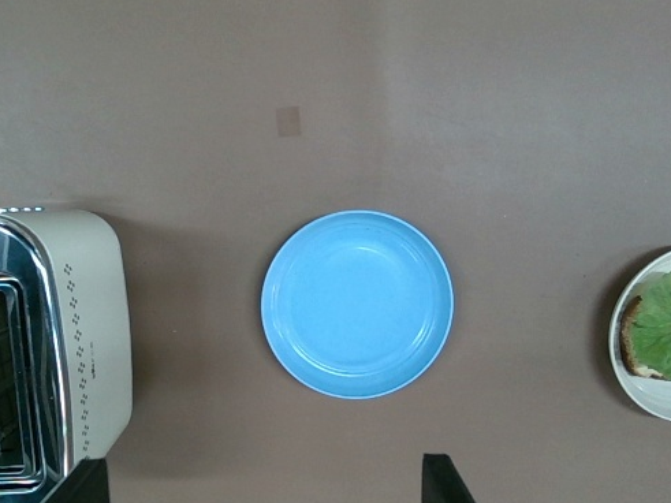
[request] If the image were flipped top to bottom before planning, on which side, left or right, would the toaster appear?
[A] right
[B] left
[reply] B
[request] Scanning the image from right to left, would you reach the toaster after or before the gripper?
[A] before
[B] after
[reply] B
